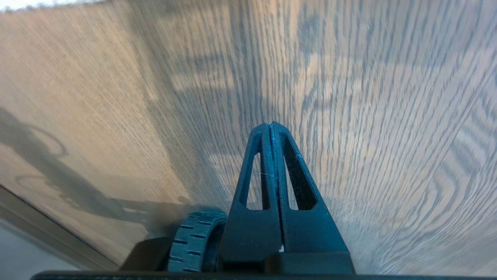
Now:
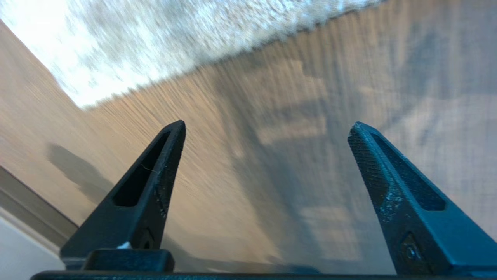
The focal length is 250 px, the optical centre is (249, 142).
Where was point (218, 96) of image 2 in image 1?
[132, 34]
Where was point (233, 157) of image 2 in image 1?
[148, 99]
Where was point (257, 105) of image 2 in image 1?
[171, 50]
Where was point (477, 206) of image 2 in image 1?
[336, 161]
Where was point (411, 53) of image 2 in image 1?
[300, 28]
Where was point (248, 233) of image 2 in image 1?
[161, 175]
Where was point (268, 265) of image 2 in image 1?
[179, 205]
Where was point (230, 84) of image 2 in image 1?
[145, 24]
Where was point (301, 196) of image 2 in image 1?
[210, 143]
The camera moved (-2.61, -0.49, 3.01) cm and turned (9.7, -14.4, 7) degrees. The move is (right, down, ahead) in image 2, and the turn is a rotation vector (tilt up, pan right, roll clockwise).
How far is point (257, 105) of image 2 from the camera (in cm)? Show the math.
Match in image 1: (171, 50)
Lens distortion: small
With the camera's turn undone = (171, 50) rotated by (-9.7, 14.4, -7) degrees = (231, 104)
Disparity in x = 231 − 257 = -26 px
Pixels from centre = 231 − 249 = -18 px
Depth = (focal length × move right − pixels from centre × move ahead) / disparity = (250 × (-2.61) − (-18) × 3.01) / (-26) = (-652.5 − (-54.18)) / (-26) = -598.32 / (-26) = 23.0 cm
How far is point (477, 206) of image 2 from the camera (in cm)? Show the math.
Match in image 1: (336, 161)
Lens distortion: small
With the camera's turn undone = (336, 161) rotated by (-9.7, 14.4, -7) degrees = (424, 193)
Disparity in x = 424 − 477 = -53 px
Pixels from centre = 424 − 249 = 175 px
Depth = (focal length × move right − pixels from centre × move ahead) / disparity = (250 × (-2.61) − 175 × 3.01) / (-53) = (-652.5 − 526.75) / (-53) = -1179.25 / (-53) = 22.2 cm
